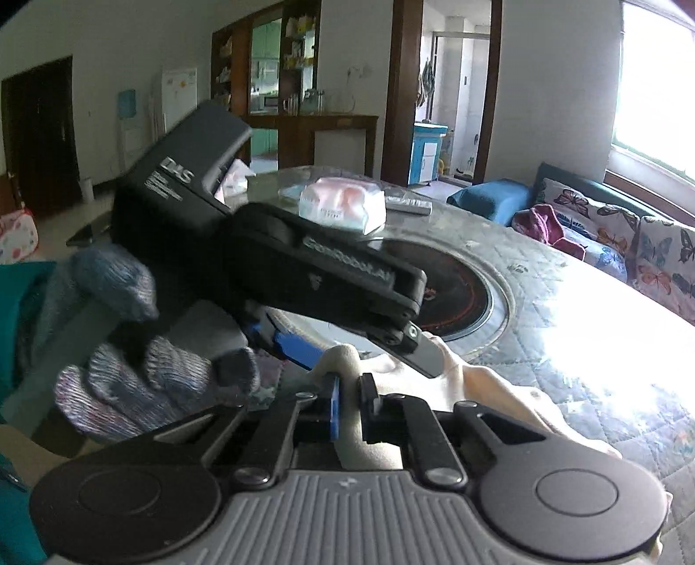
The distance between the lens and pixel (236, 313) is 146 millimeters.
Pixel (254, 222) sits 123 millimeters from the camera.
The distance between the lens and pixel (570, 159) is 1530 millimeters.
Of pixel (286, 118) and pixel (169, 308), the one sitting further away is pixel (286, 118).
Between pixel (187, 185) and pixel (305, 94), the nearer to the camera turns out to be pixel (187, 185).
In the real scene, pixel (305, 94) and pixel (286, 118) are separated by 520 millimeters, point to point.
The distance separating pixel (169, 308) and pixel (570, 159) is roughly 2142 millimeters.
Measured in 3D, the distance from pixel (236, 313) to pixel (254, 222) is 47 millimeters.
